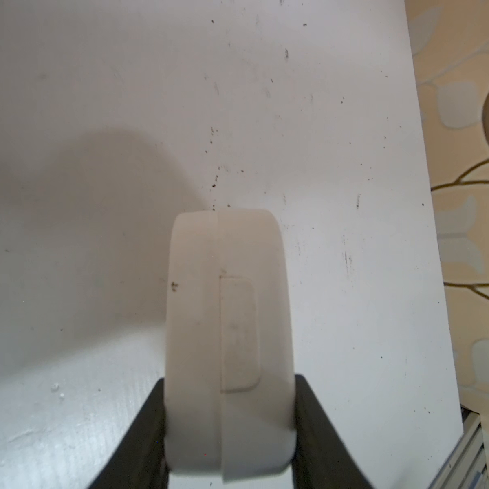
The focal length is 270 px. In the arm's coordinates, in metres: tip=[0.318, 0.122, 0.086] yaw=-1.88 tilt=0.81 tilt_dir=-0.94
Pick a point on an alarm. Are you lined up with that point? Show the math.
Alarm: at (230, 339)
Going straight down, the gripper lands at: (225, 397)
Offset right in the image ≈ -0.009 m
Offset up in the image ≈ 0.020 m
Image right, in the arm's axes = (cos(yaw), sin(yaw)) = (cos(-1.88), sin(-1.88)) = (-0.304, -0.953)
Image up, in the arm's axes = (-sin(yaw), cos(yaw)) = (0.953, -0.304)
Move = offset right · image right + offset up · image up = -0.009 · (-0.304, -0.953) + 0.020 · (0.953, -0.304) = (0.022, 0.002) m
Goal = tip + move = (0.318, 0.122) + (0.022, 0.002) = (0.340, 0.124) m
Length of the move = √(0.022² + 0.002²) = 0.022 m
Lined up (within 0.02 m)? 0.022 ≥ 0.02, so no
